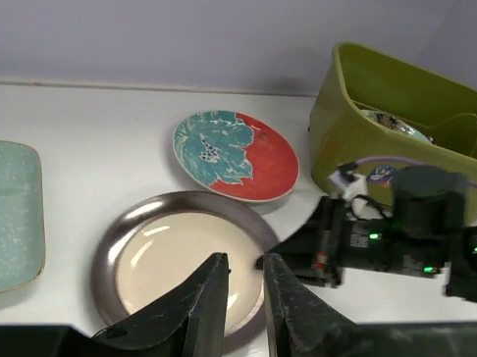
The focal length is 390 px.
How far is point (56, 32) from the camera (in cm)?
58.0
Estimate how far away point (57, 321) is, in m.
0.393
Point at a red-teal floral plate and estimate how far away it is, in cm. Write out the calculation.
Position in the image: (233, 153)
Endpoints: (174, 135), (298, 176)
Apparent size = sqrt((298 - 174)**2 + (176 - 135)**2) = 131 px
Physical size ~ 21.0 cm
Depth = focal length * physical size / apparent size = 390 * 21.0 / 131 = 62.5 cm
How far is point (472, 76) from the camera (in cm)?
83.2
